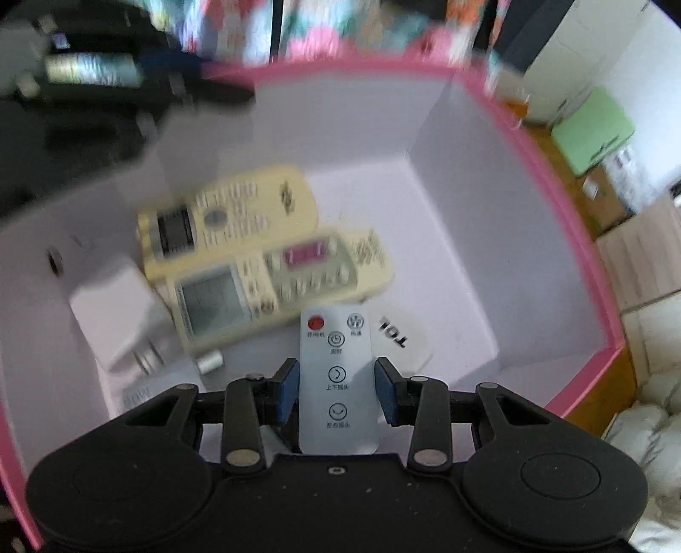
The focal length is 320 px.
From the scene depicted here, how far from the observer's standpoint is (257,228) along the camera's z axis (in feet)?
0.654

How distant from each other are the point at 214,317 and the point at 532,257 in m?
0.196

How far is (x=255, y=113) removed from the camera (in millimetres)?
150

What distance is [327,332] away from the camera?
0.497 ft

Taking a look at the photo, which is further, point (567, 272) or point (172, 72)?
point (567, 272)

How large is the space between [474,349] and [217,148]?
225 millimetres

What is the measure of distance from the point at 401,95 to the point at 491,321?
175mm

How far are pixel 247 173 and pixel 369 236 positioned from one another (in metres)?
0.094

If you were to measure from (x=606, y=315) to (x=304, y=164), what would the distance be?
0.722 ft

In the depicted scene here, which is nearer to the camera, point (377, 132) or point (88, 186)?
point (88, 186)

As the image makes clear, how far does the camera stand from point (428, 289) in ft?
0.754

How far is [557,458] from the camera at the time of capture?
4.8 centimetres

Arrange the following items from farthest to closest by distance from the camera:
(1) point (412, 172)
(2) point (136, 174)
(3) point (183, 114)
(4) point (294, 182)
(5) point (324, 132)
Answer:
(1) point (412, 172), (4) point (294, 182), (5) point (324, 132), (2) point (136, 174), (3) point (183, 114)

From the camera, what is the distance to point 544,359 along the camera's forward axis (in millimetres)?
177

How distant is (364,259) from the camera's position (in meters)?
0.206

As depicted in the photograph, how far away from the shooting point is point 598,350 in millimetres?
131

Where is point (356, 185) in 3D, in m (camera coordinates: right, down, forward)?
(0.015, -0.087, 0.241)

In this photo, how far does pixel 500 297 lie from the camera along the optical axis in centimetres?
20.5

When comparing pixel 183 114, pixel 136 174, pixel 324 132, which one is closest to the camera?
pixel 183 114

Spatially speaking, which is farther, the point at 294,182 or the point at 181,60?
the point at 294,182

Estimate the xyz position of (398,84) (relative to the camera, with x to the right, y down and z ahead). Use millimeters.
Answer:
(38, -132, 164)

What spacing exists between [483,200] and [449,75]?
9.1 cm

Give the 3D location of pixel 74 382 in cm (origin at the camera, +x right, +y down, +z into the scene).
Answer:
(-15.0, 5.0, 12.9)
